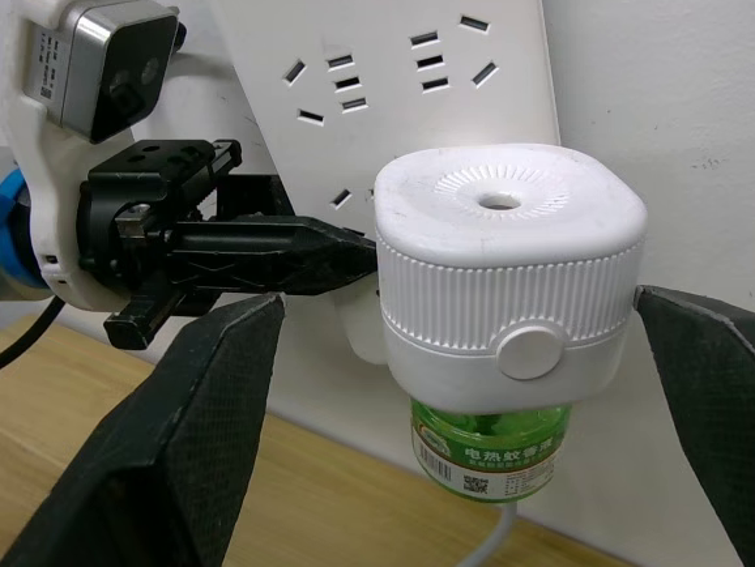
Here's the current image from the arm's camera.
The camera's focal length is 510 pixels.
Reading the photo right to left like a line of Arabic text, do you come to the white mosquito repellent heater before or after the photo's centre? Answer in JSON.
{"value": "before"}

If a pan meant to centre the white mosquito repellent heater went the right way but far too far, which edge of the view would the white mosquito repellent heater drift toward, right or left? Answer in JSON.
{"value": "left"}

